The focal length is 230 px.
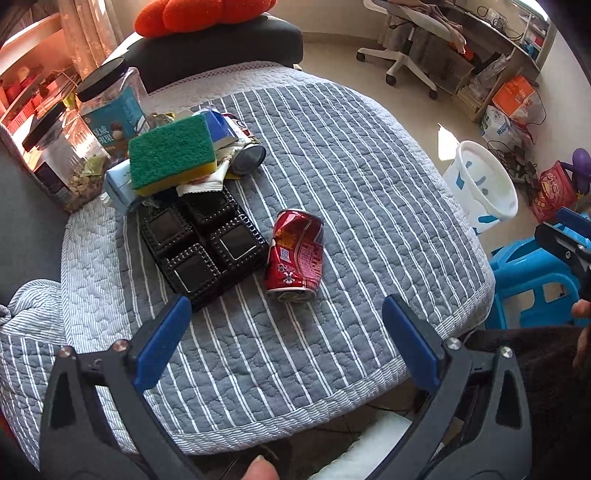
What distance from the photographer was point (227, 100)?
35.5 centimetres

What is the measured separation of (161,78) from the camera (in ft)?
1.256

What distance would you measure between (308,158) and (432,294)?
0.256 meters

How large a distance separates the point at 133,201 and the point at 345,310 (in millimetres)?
251

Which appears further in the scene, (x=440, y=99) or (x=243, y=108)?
(x=440, y=99)

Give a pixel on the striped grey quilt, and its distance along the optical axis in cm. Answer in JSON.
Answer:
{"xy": [351, 184], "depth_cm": 30.2}

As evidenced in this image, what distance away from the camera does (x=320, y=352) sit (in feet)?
0.693

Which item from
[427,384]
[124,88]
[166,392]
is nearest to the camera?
[427,384]

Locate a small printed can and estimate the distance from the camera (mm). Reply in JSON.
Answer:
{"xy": [249, 157], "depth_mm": 278}

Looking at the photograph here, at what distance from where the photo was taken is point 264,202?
0.283m

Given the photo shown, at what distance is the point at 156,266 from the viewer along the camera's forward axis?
0.238 m

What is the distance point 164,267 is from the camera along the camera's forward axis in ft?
0.637

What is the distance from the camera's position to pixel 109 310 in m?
0.207

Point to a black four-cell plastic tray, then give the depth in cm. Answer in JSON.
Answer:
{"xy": [201, 243], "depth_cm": 21.1}

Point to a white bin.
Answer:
(484, 184)

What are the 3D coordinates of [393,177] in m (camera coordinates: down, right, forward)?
(-0.084, 0.168, 0.316)

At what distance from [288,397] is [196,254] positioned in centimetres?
17.1

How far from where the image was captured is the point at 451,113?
955 millimetres

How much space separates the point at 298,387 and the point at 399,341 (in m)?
0.153

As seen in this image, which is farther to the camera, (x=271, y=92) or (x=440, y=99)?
(x=440, y=99)

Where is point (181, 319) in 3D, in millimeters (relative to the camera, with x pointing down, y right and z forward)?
(43, -51, 98)

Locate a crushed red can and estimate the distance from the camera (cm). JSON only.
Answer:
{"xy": [295, 254], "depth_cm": 22.1}
